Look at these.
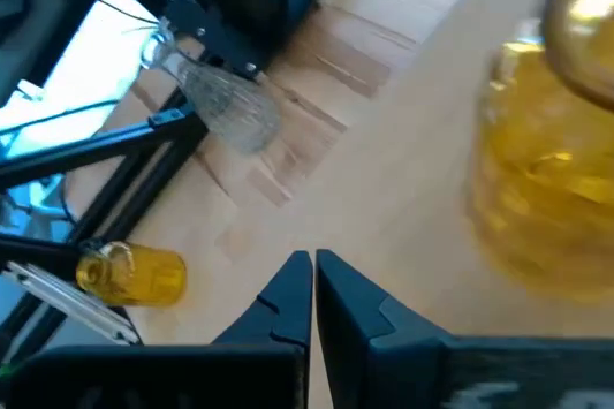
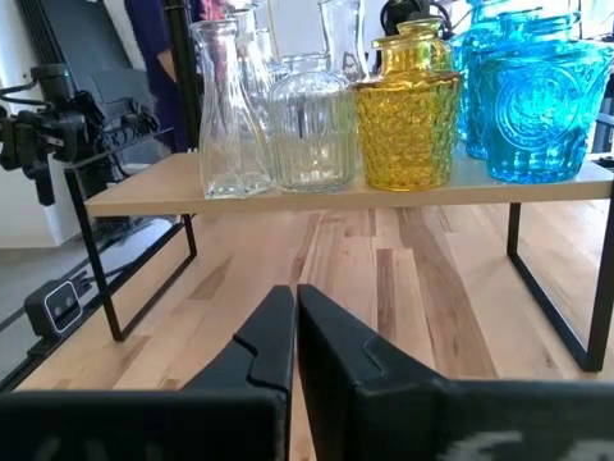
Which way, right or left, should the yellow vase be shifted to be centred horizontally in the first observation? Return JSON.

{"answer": "right"}

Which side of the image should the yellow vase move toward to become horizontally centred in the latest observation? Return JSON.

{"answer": "left"}

